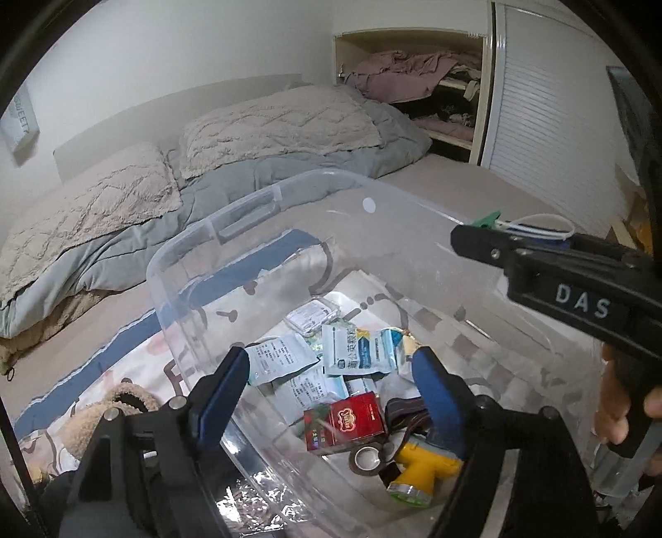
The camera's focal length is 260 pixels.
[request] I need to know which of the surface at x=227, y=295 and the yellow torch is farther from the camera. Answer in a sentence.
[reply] The surface at x=227, y=295 is more distant.
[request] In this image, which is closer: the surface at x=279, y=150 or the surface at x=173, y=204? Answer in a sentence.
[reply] The surface at x=173, y=204 is nearer the lens.
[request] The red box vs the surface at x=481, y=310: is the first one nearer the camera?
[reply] yes
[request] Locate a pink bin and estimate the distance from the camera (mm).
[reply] This photo doesn't show any pink bin.
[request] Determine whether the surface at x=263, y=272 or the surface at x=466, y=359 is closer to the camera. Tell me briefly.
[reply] the surface at x=466, y=359
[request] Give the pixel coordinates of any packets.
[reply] x=356, y=350
